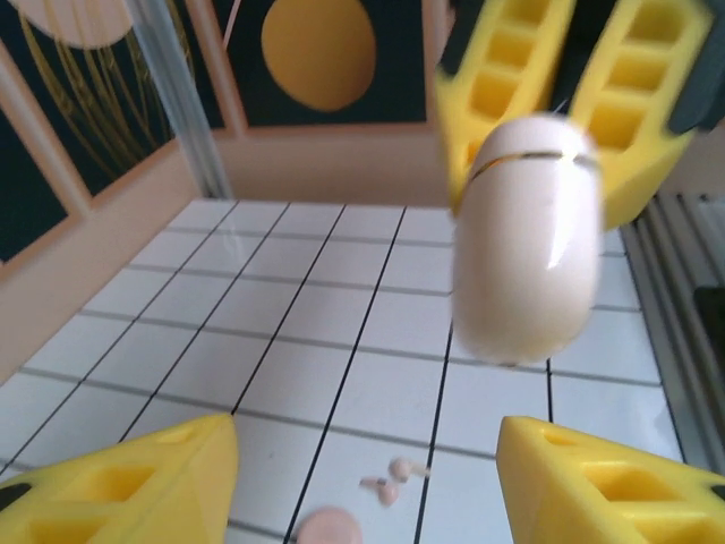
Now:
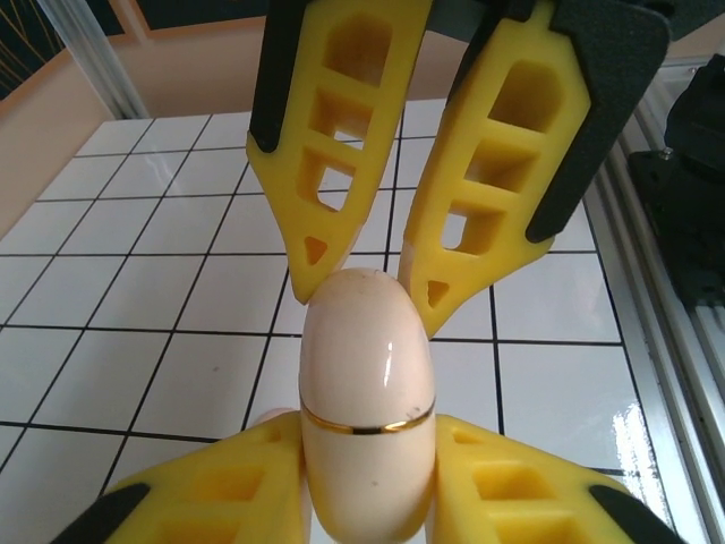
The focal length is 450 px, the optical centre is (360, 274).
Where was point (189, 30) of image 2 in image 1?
[282, 129]
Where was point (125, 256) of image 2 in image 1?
[196, 330]
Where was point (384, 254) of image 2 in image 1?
[445, 360]
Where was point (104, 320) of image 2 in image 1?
[172, 389]
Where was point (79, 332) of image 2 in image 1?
[147, 399]
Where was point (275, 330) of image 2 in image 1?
[333, 422]
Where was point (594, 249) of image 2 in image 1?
[662, 382]
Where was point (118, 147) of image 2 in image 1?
[203, 224]
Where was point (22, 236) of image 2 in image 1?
[108, 297]
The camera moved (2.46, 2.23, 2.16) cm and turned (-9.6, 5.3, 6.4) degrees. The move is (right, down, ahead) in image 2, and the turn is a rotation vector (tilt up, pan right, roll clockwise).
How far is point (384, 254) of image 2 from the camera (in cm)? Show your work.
Match in image 1: (445, 360)
Lens distortion: small
Corrected for the turn = (445, 360) rotated by (9.6, -5.3, -6.4) degrees = (406, 276)
Parallax in x = 406 - 384 = 22 px
Pixels from centre = 406 - 360 = 46 px
Depth = (focal length * move right - pixels from centre * move ahead) / parallax = (450 * 2.46 - 46 * 2.16) / 22 = (1107 - 99.36) / 22 = 1007.64 / 22 = 45.8 cm
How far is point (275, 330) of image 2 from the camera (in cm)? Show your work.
Match in image 1: (333, 422)
Lens distortion: small
Corrected for the turn = (333, 422) rotated by (9.6, -5.3, -6.4) degrees = (305, 347)
Parallax in x = 305 - 275 = 30 px
Pixels from centre = 305 - 360 = -55 px
Depth = (focal length * move right - pixels from centre * move ahead) / parallax = (450 * 2.46 - (-55) * 2.16) / 30 = (1107 - (-118.8)) / 30 = 1225.8 / 30 = 40.9 cm
